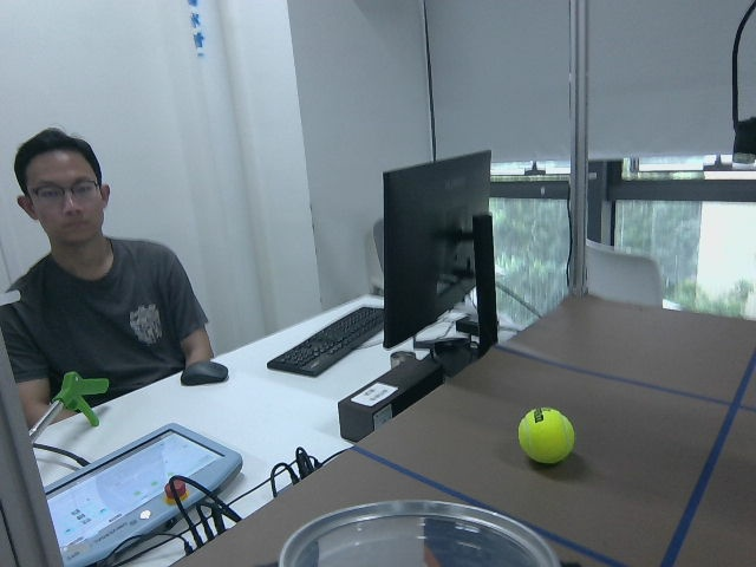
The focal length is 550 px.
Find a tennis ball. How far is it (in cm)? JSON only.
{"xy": [545, 431], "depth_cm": 66.7}
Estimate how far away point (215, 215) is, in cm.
247.8
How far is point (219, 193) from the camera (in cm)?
238.4
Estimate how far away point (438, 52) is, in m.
2.75
